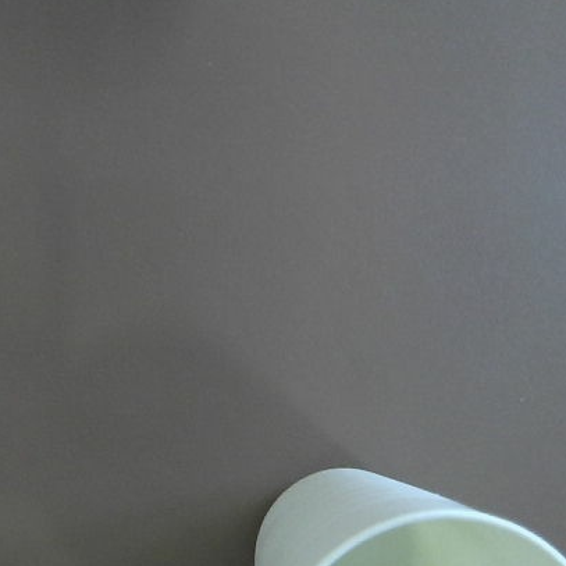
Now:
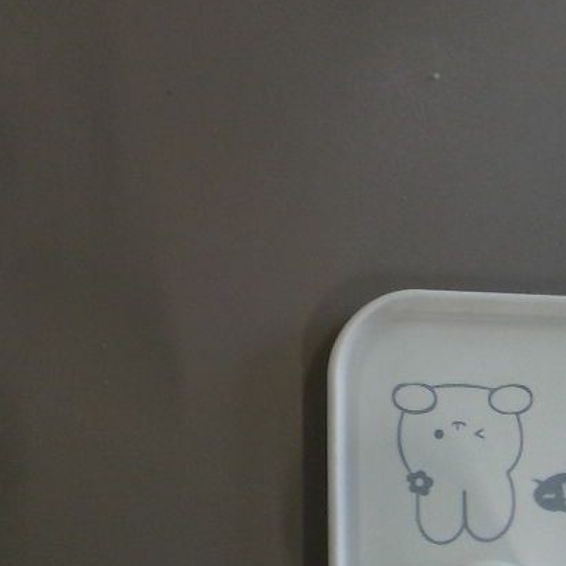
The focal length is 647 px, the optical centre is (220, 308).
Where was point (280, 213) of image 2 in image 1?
out of view
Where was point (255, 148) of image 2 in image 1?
out of view
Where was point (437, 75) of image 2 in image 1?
out of view
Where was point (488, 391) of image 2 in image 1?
out of view
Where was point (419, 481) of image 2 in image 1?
out of view
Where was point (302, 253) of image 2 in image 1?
out of view
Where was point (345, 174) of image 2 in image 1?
out of view
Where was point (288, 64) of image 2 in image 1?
out of view
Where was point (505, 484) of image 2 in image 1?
out of view
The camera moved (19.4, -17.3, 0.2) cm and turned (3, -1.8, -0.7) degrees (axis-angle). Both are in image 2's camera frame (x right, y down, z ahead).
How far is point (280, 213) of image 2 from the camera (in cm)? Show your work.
In image 1: out of view, so can't triangulate
Depth ≈ 25.7 cm
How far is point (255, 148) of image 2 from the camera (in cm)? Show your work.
In image 1: out of view, so can't triangulate
Depth ≈ 25.7 cm
